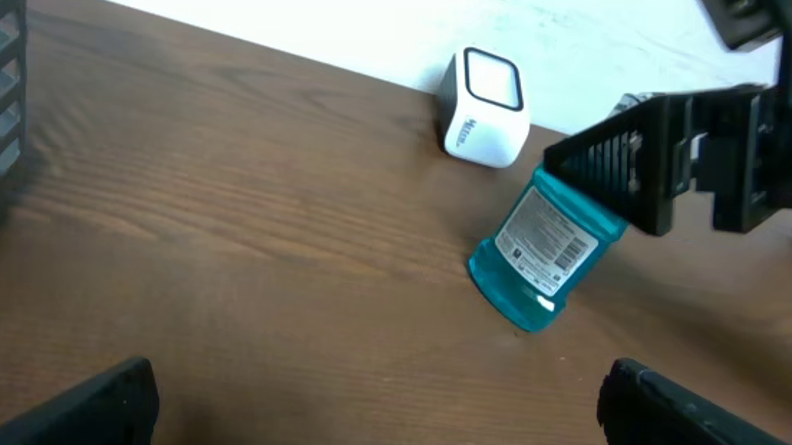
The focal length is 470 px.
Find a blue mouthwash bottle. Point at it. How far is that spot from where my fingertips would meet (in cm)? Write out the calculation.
Where the fingertips would meet: pixel (370, 386), depth ≈ 9.5 cm
Blue mouthwash bottle: pixel (530, 263), depth ≈ 32.9 cm
Forward = object depth - fingertip depth = 32.9 - 9.5 = 23.4 cm
Right of the fingertips ≈ 11.0 cm
Down from the fingertips ≈ -0.4 cm
Distance = √(forward² + right² + down²) = √(23.4² + 11.0² + (-0.4)²) = 25.9 cm
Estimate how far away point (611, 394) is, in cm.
8.9
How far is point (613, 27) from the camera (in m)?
0.591
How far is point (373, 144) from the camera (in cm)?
48.2
